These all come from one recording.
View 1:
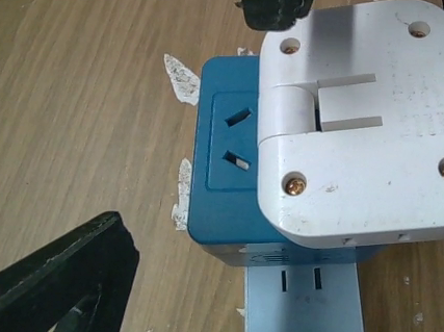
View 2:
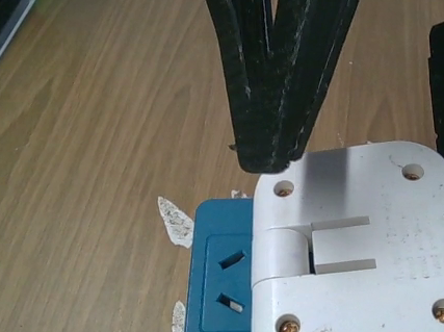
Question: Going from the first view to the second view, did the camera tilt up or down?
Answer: Up

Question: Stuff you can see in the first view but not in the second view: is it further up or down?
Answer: Down

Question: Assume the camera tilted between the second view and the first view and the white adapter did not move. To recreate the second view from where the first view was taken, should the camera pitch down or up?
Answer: Up

